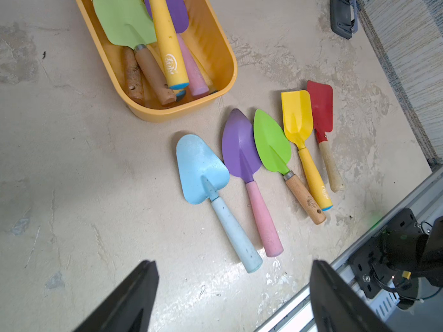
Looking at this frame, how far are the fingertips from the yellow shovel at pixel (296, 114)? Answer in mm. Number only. 325
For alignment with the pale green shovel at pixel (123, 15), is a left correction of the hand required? yes
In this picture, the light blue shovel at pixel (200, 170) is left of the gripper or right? left
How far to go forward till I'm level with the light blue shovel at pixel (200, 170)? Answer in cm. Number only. 19.7
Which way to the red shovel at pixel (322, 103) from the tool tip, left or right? right
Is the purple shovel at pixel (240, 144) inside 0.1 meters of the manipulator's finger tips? no
